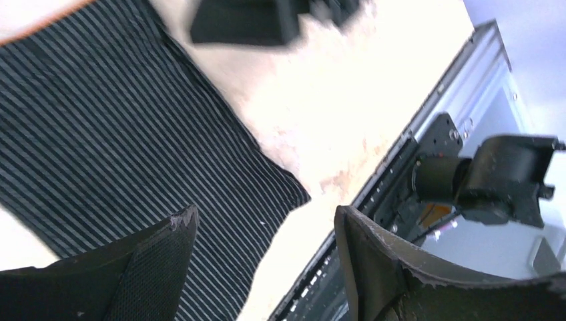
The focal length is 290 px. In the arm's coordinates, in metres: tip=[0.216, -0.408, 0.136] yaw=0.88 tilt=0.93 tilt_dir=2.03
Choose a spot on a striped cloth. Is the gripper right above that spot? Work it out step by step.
Striped cloth: at (128, 145)
Where the gripper would land: (212, 189)
Gap right in the image ~ -0.066 m
Gap up in the image ~ 0.038 m
Image right, in the arm's axes = (cos(yaw), sin(yaw)) = (cos(0.88), sin(0.88)) = (0.637, 0.771)
Image up, in the arm's axes = (-sin(yaw), cos(yaw)) = (-0.771, 0.637)
Move = gap right * image right + gap up * image up = -0.066 * (0.637, 0.771) + 0.038 * (-0.771, 0.637) = (-0.071, -0.027) m
Goal = tip + move = (0.216, -0.408) + (-0.071, -0.027) = (0.145, -0.435) m
Length of the move = sqrt((-0.071)**2 + (-0.027)**2) = 0.076 m
Lined up (within 0.02 m)? 0.076 >= 0.02, so no
